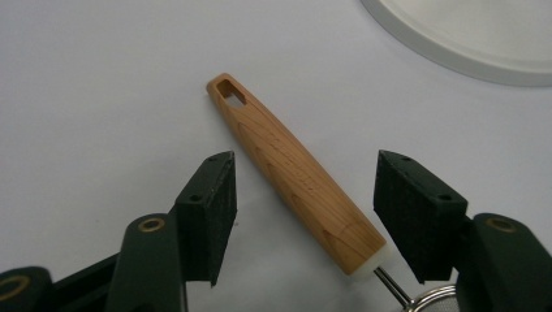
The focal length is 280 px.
In camera coordinates, the handle at (287,169) has a depth of 12.3 centimetres.
Seen from the camera, pixel (348,199) lies at a depth of 11.8 centimetres.
The distance separating pixel (293,120) and the handle at (287,169) is roughly 4.3 centimetres.
From the camera, pixel (156,92) is more distant than pixel (397,267) by 3.0 centimetres.
Pixel (156,92) and pixel (348,199) sit about 11.9 centimetres from each other.
